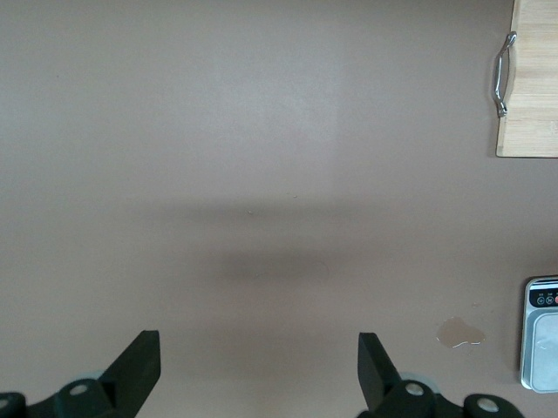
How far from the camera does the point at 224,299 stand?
556 millimetres

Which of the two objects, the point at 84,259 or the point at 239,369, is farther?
the point at 239,369

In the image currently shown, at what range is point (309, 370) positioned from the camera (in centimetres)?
58.4

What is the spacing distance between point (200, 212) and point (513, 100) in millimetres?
503

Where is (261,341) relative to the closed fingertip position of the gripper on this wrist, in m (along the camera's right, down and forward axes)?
(-0.025, 0.157, 0.407)

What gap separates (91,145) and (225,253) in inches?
10.25

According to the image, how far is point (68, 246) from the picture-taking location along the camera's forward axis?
53.3 centimetres

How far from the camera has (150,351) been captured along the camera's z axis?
0.459 ft

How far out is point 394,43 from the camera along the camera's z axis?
1.597 ft

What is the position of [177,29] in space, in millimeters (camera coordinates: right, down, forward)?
(-148, -261, 477)

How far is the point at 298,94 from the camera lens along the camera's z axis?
19.58 inches

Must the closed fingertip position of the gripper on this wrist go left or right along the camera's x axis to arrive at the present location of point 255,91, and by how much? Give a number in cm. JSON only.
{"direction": "left", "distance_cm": 2.8}

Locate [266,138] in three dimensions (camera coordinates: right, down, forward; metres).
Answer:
(-0.023, -0.112, 0.508)

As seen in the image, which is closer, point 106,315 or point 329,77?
point 329,77

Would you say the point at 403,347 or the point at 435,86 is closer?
the point at 435,86

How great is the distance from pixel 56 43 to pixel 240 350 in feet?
1.79

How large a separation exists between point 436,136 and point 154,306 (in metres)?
0.52

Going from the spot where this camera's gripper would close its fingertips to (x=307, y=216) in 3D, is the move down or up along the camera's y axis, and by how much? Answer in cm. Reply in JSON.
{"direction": "up", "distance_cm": 5.7}

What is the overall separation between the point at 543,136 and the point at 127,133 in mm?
628

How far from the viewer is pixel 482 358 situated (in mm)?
587

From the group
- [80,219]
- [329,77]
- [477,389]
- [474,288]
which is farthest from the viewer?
[477,389]

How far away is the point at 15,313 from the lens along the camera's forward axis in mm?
552

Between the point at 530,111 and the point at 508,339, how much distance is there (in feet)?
1.25

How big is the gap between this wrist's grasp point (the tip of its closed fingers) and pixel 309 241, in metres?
0.38

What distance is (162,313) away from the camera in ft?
1.83

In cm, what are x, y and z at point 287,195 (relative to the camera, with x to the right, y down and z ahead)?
(0.9, -2.7, 52.5)

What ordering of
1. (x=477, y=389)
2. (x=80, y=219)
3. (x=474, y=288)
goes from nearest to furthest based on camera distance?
(x=80, y=219)
(x=474, y=288)
(x=477, y=389)
